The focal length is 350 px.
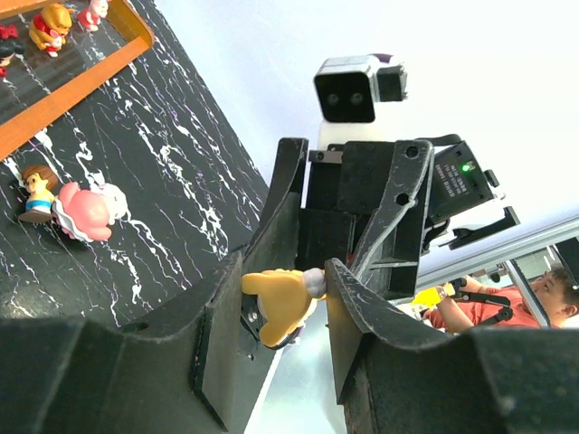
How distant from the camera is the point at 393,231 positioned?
224 mm

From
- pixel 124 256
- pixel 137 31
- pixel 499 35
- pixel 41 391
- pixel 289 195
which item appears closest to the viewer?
pixel 41 391

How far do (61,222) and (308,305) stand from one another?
273mm

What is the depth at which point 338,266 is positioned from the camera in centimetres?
12.9

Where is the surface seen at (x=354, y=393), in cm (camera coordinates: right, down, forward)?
(1.5, 4.2, 8.4)

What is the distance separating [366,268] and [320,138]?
0.124 metres

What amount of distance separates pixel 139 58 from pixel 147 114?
0.379 ft

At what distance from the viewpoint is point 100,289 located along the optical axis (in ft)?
1.075

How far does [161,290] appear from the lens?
389 mm

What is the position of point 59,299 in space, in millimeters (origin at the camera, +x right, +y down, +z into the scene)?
(-193, 66, 291)

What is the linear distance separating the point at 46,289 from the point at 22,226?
58 mm

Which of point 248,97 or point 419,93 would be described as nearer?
point 419,93

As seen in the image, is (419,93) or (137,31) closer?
(137,31)

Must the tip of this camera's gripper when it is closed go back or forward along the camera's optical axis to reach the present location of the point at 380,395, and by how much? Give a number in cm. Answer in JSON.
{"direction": "back", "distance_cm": 8.5}

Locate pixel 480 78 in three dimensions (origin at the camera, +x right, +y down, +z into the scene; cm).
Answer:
(36.2, -27.1, 66.5)

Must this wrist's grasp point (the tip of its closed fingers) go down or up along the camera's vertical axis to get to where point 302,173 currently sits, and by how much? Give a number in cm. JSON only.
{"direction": "up", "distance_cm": 5.3}

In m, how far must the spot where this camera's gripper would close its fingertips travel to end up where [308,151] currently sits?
0.128

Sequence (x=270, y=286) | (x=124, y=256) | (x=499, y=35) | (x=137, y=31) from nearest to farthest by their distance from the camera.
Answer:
(x=270, y=286)
(x=124, y=256)
(x=137, y=31)
(x=499, y=35)

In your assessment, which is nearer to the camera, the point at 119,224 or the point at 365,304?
the point at 365,304

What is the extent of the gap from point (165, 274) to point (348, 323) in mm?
354

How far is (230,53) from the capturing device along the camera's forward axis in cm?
73.6

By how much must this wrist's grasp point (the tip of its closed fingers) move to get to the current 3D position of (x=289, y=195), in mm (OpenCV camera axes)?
(1, -36, 88)

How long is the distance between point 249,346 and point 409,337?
1.423ft

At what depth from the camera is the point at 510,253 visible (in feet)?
2.439

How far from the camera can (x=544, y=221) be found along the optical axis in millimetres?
741

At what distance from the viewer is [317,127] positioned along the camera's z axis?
75.8 centimetres

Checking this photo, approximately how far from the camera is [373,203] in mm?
238
